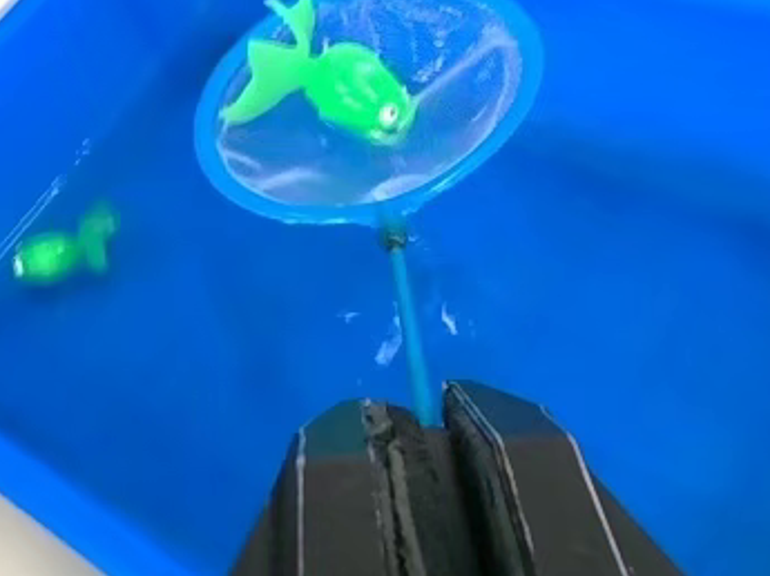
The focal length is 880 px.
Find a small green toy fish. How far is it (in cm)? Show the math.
Pixel: (50, 255)
Edges: (18, 278), (114, 231)
Span in the image = sqrt((114 - 18)^2 + (278 - 231)^2) = 107 px
Physical span ≈ 3.7 cm
Depth = focal length * physical span / span in the image = 880 * 3.7 / 107 = 30.4 cm
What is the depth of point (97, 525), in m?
0.192
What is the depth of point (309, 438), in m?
0.078
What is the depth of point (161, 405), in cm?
26.6
